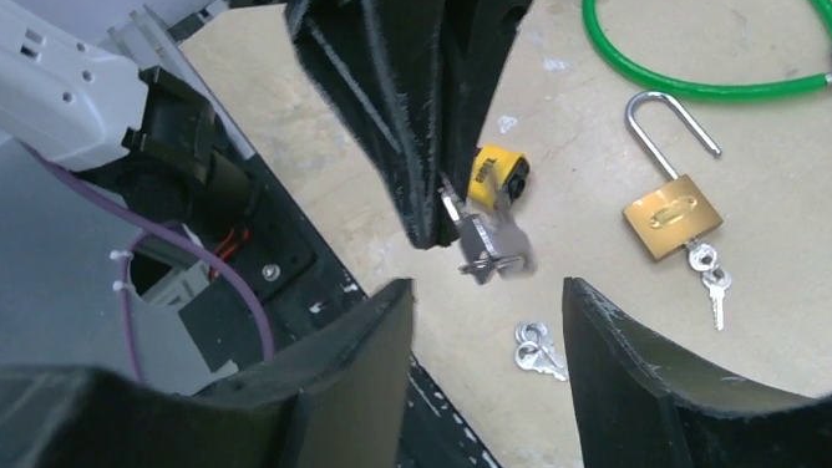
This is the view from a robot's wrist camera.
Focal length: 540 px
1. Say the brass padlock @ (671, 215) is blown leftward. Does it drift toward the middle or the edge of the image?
the middle
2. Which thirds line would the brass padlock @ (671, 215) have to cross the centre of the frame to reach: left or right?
left
